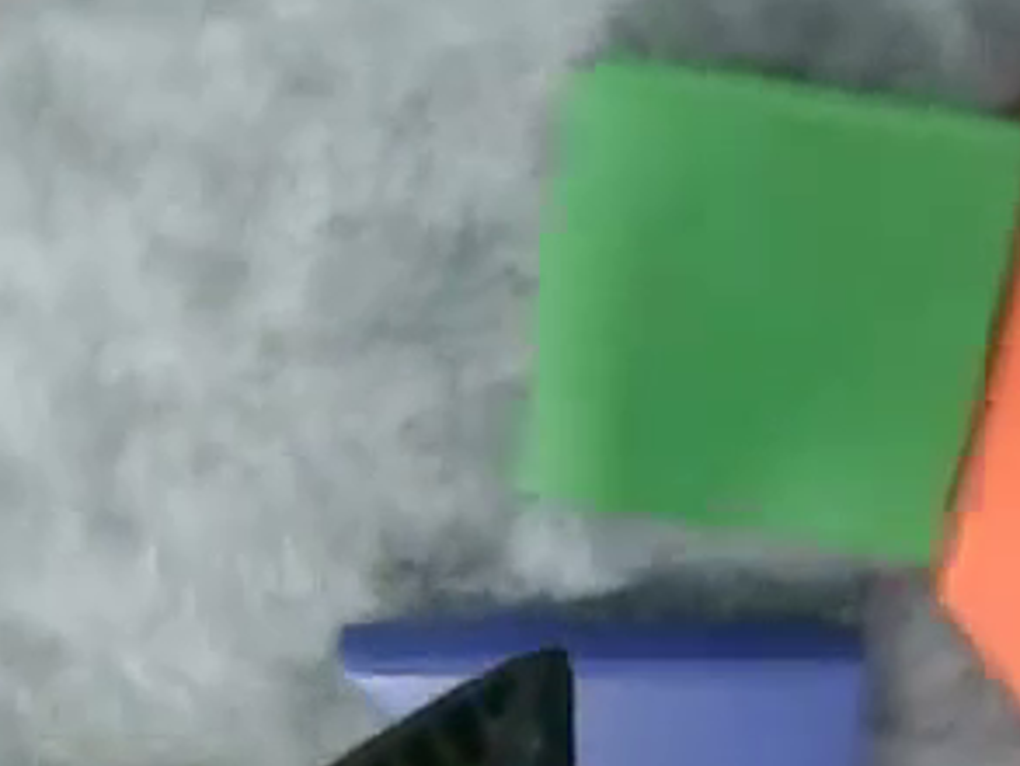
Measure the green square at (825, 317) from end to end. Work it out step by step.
True size ≈ 3.6 cm
Edges: (546, 270), (985, 345)
Size in the image = √((985 - 546)² + (345 - 270)²) = 445 px
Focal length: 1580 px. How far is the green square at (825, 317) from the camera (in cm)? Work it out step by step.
Depth = focal length · true size / size in the image = 1580 · 3.6 / 445 = 12.8 cm
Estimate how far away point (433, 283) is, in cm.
13.7
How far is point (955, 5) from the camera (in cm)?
12.6
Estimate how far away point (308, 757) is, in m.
0.159
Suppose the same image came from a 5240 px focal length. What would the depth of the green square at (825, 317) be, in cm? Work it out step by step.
Depth = focal length · true size / size in the image = 5240 · 3.6 / 445 = 42.4 cm
